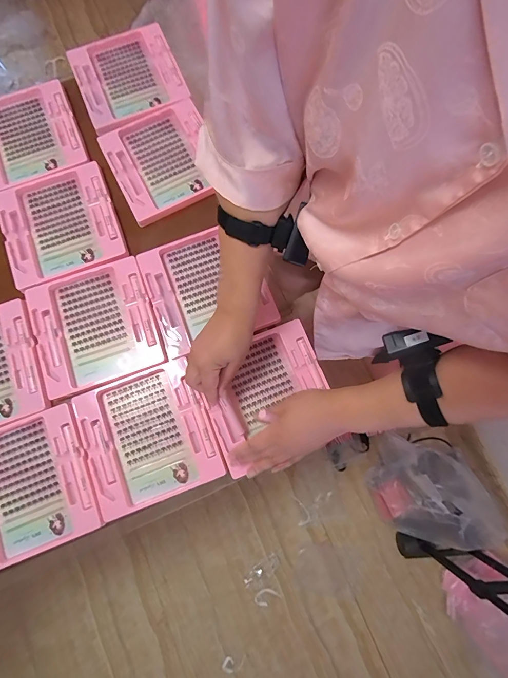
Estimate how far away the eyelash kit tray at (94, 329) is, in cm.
57.2
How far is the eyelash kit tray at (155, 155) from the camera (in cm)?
63.8
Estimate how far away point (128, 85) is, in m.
0.669
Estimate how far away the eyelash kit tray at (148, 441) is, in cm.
53.6
